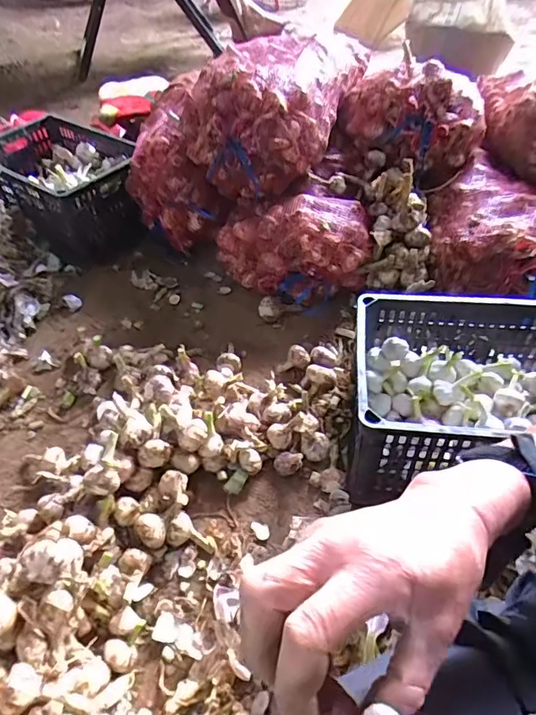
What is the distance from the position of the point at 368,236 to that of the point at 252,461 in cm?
57.5

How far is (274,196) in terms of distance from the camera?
1.12 meters

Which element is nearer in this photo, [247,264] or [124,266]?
[247,264]

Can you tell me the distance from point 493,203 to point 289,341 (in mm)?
566

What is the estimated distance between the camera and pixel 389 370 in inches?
34.45

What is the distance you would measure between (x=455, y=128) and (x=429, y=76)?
0.14 m

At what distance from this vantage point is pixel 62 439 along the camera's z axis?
36.84 inches

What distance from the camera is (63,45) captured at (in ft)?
7.45

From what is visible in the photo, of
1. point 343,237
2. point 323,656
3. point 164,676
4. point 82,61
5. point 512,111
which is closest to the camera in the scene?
point 323,656

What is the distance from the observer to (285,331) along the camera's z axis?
109.6 cm

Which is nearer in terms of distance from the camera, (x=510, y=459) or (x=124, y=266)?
(x=510, y=459)

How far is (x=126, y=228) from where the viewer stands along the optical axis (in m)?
1.22

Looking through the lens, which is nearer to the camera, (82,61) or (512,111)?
(512,111)

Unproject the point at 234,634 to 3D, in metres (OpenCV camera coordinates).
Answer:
(-0.049, 0.414, 0.695)

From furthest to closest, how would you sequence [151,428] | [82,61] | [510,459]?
[82,61] > [151,428] > [510,459]

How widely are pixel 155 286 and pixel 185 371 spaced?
331 millimetres

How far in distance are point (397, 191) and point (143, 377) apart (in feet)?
2.38

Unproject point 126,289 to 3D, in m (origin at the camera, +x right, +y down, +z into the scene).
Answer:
(-0.357, -0.172, 1.175)

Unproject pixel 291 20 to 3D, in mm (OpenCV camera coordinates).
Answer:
(104, -1463, 2022)

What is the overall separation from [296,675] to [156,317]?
3.289 feet

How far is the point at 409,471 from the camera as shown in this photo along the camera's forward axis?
742mm

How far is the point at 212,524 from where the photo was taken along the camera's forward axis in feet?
2.63

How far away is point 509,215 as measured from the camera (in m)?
1.04
